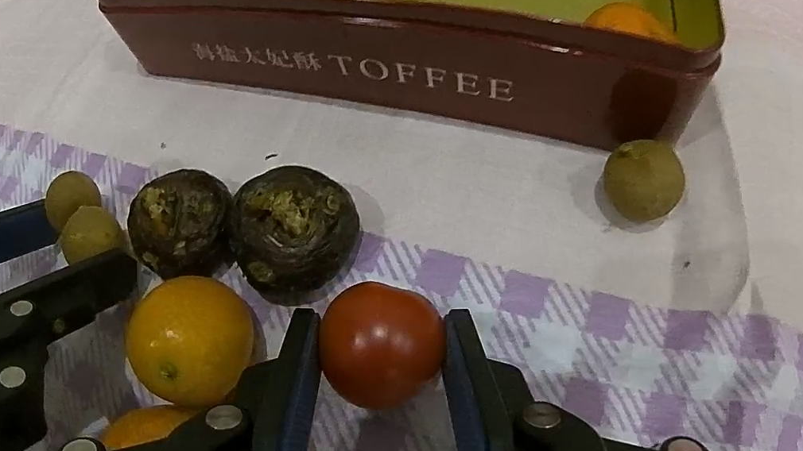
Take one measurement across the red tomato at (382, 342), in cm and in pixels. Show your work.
Physical size ~ 3.0 cm
Edge pixels: (382, 283), (382, 410)
Size in the image = 410 - 283 = 127 px
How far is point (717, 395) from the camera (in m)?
0.108
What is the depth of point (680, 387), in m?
0.114
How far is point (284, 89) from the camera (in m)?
0.185
